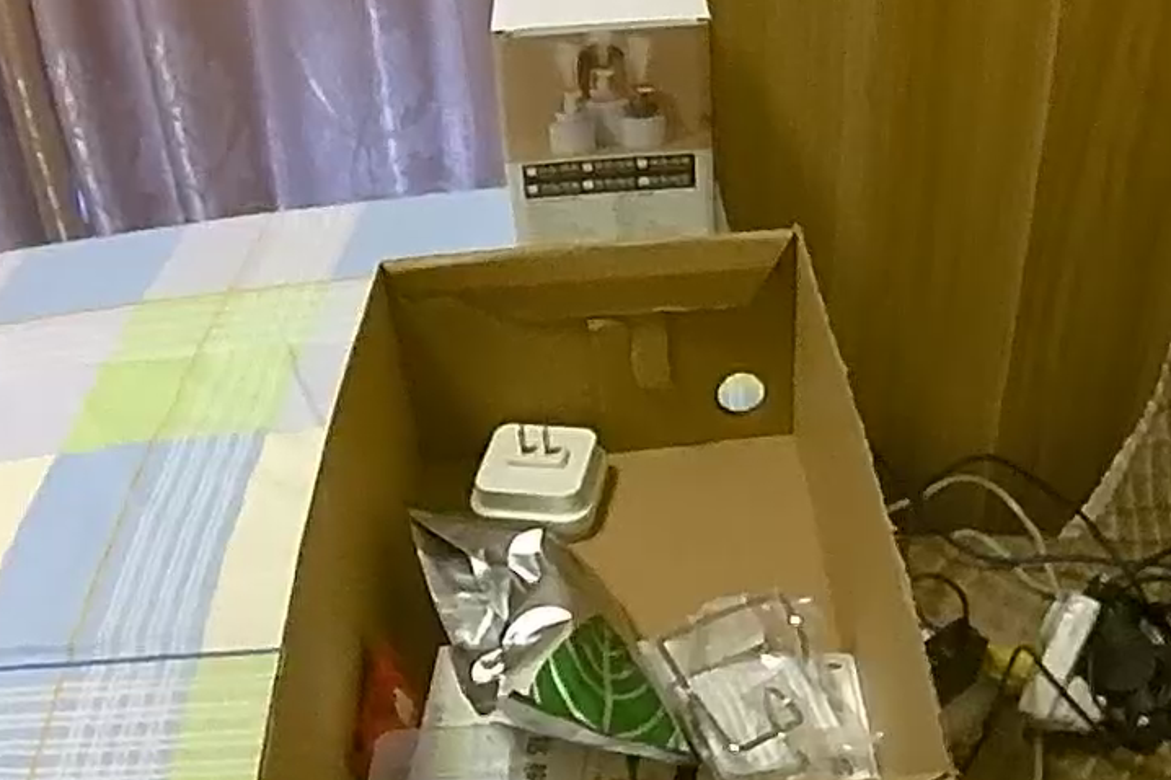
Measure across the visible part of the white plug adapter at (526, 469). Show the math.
Physical size ≈ 6.9 cm
Edge pixels: (481, 458), (609, 491)
Apparent size = √((609 − 481)² + (491 − 458)²) = 132 px
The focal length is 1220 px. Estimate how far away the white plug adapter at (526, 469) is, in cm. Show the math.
Depth = focal length × physical size ÷ apparent size = 1220 × 6.9 ÷ 132 = 63.8 cm
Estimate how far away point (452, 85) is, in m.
1.703
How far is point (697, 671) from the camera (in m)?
0.487
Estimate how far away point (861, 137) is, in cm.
92.6
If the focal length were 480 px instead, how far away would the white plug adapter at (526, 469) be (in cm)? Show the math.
Depth = focal length × physical size ÷ apparent size = 480 × 6.9 ÷ 132 = 25.1 cm
